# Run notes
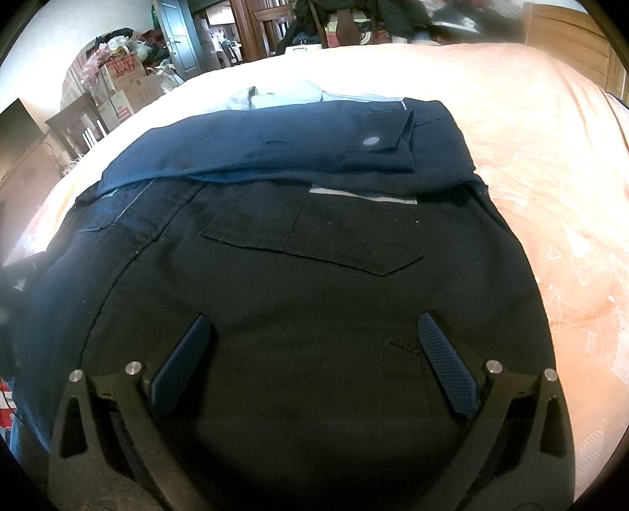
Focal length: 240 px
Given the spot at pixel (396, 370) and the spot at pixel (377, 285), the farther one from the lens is the spot at pixel (377, 285).
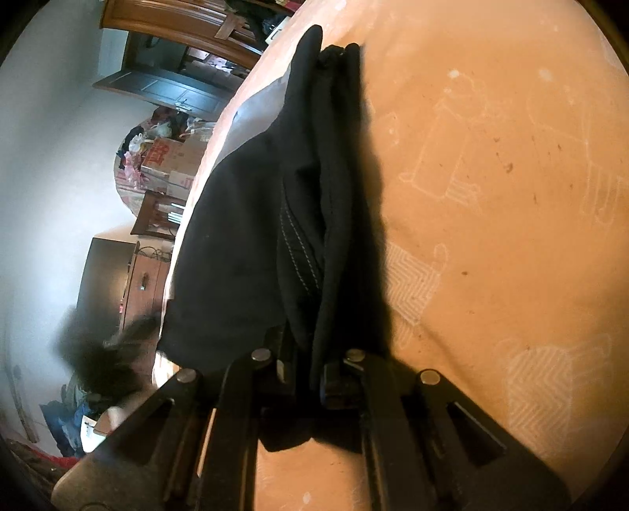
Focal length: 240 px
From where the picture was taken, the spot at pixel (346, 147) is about one hundred eighteen millimetres away.
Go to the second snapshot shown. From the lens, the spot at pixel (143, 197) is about one thousand seven hundred thirty-five millimetres away.
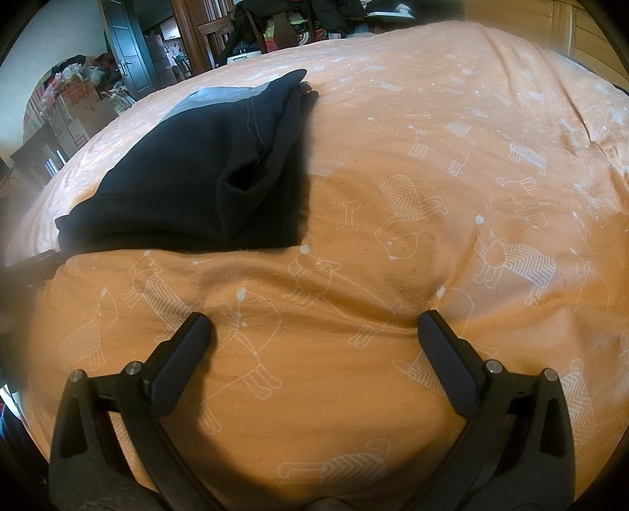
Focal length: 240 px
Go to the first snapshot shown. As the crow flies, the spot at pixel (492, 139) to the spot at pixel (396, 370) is three hundred four millimetres.
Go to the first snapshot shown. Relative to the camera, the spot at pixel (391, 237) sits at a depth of one hundred thirty-three millimetres.
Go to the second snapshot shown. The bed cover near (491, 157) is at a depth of fifty-six millimetres.
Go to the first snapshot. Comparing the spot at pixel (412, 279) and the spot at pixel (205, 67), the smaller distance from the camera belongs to the spot at pixel (412, 279).
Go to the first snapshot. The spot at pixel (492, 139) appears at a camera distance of two hundred seventeen millimetres.
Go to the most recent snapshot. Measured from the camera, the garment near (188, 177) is one hundred fifty-two millimetres away.
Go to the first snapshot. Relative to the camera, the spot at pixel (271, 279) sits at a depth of one hundred twenty-one millimetres.
